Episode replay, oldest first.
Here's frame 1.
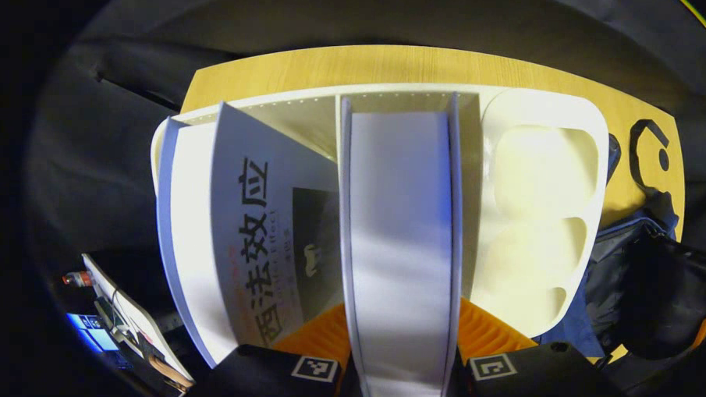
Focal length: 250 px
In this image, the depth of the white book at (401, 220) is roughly 86 mm.
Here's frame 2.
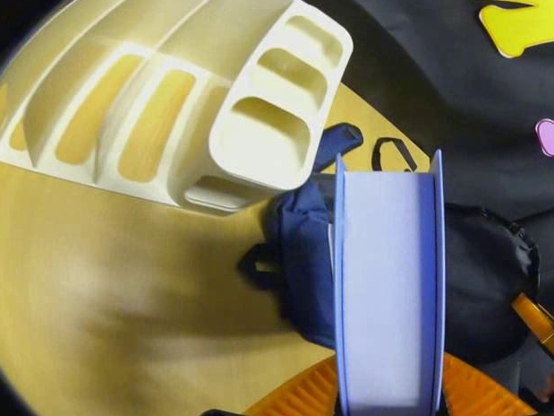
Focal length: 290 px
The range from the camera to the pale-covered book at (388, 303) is 89 mm.
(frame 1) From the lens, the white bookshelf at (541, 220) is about 111 mm away.
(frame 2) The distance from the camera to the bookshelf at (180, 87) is 310 mm.
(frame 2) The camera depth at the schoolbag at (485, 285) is 269 mm.
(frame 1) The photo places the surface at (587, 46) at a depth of 146 mm.
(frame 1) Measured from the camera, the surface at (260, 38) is 282 mm away.
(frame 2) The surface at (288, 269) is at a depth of 343 mm.
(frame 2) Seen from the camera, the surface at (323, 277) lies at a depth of 358 mm.
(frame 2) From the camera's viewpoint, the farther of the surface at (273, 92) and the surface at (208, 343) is the surface at (208, 343).
